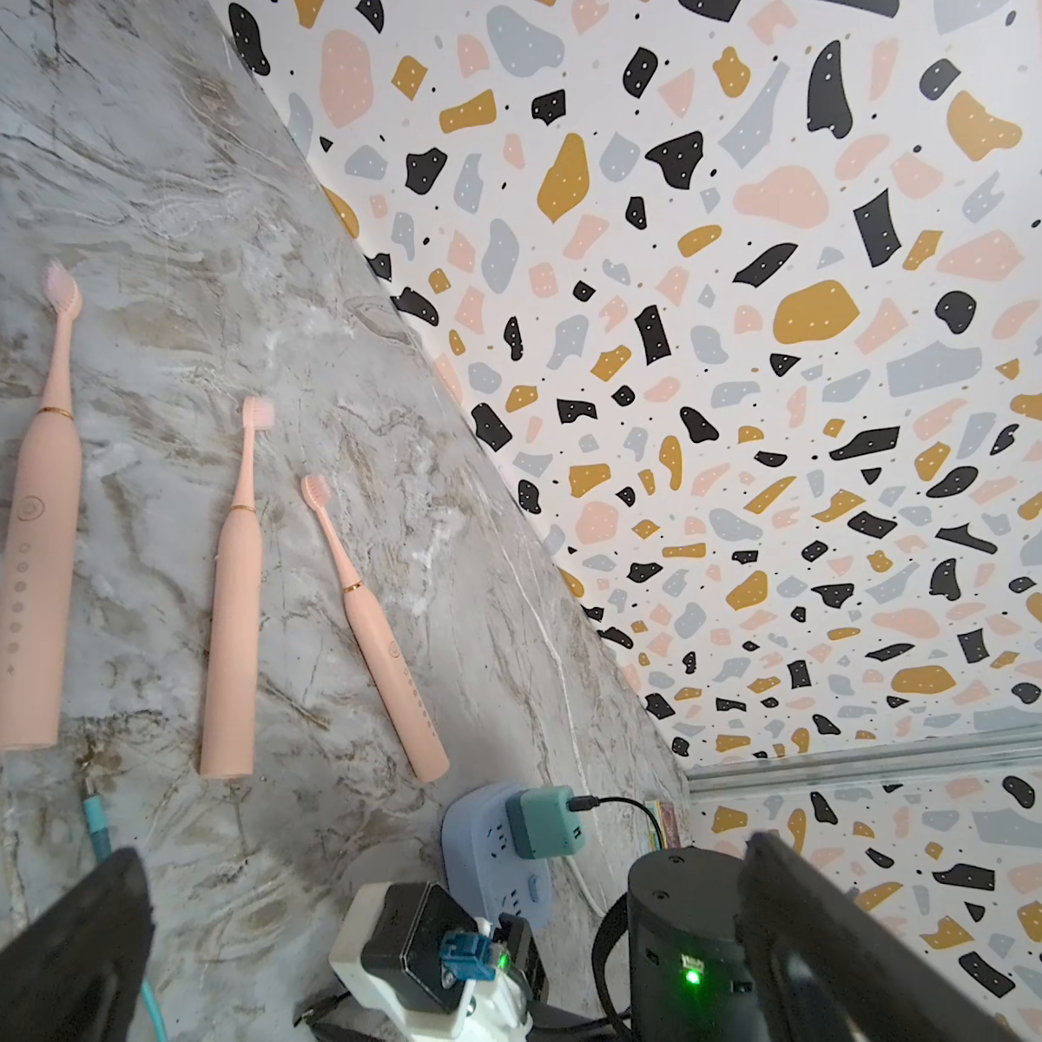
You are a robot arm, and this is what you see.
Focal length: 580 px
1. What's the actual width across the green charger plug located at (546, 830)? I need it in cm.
The green charger plug located at (546, 830) has a width of 5.1 centimetres.
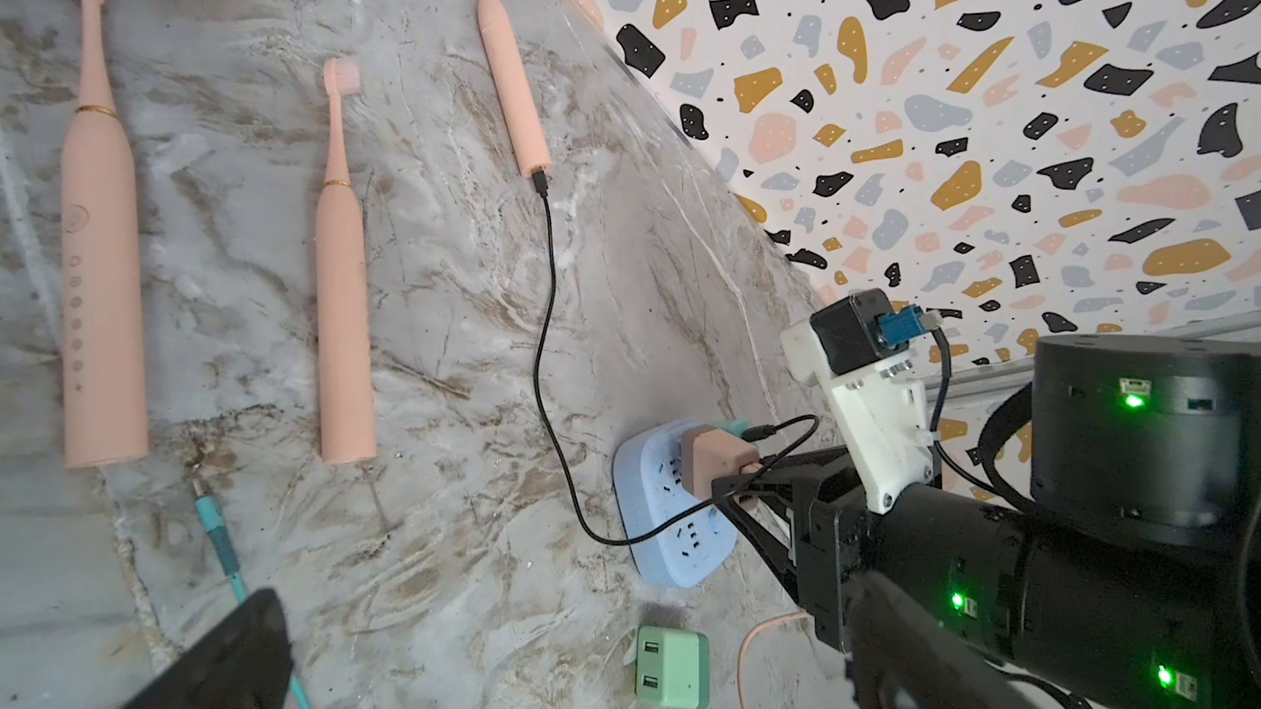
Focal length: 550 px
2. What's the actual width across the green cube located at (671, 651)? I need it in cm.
The green cube located at (671, 651) has a width of 4.9 centimetres.
